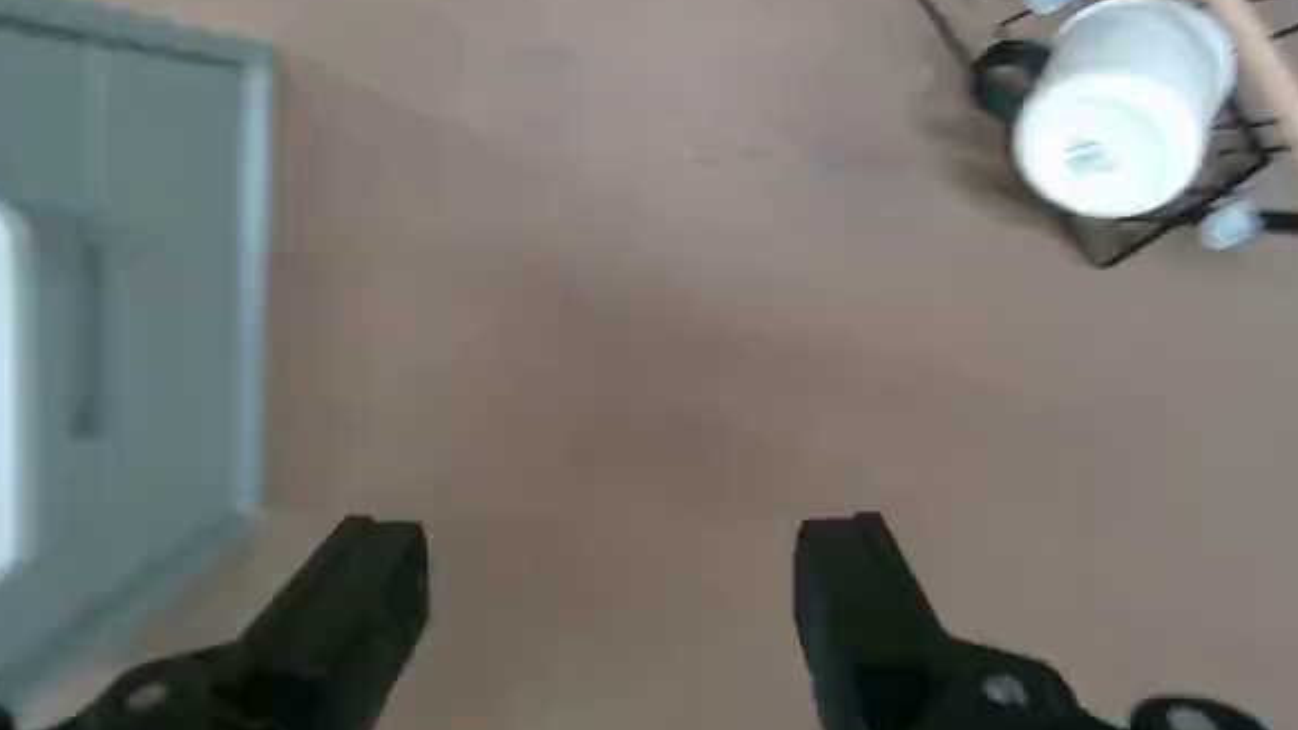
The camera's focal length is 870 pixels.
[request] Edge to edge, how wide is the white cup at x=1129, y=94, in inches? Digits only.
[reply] 3.4
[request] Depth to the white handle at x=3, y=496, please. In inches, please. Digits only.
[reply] 14.5
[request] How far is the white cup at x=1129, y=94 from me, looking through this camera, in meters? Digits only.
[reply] 0.414
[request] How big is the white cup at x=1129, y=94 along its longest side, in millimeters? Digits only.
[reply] 124
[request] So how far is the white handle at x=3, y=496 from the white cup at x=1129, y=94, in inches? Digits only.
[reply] 21.3
